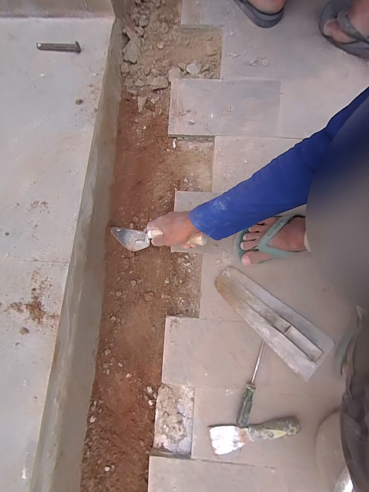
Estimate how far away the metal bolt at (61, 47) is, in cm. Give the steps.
Edges: (36, 44), (80, 47)
Actual size parallel to the image plane ≈ 10.4 cm
Size in the image = √((80 − 36)² + (47 − 44)²) = 44 px
Focal length ≈ 230 px
Depth = focal length × actual size / size in the image = 230 × 10.4 / 44 = 54.4 cm
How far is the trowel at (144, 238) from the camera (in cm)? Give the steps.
Edges: (111, 233), (206, 241)
Actual size parallel to the image plane ≈ 21.8 cm
Size in the image = √((206 − 111)² + (241 − 233)²) = 95 px
Depth = focal length × actual size / size in the image = 230 × 21.8 / 95 = 52.8 cm
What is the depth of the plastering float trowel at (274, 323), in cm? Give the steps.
Edges: (217, 275), (321, 363)
Actual size parallel to the image plane ≈ 30.4 cm
Size in the image = √((321 − 217)² + (363 − 275)²) = 136 px
Depth = focal length × actual size / size in the image = 230 × 30.4 / 136 = 51.4 cm
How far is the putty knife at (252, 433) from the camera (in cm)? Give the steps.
Edges: (211, 442), (300, 425)
Actual size parallel to the image plane ≈ 19.7 cm
Size in the image = √((300 − 211)² + (442 − 425)²) = 91 px
Depth = focal length × actual size / size in the image = 230 × 19.7 / 91 = 49.8 cm
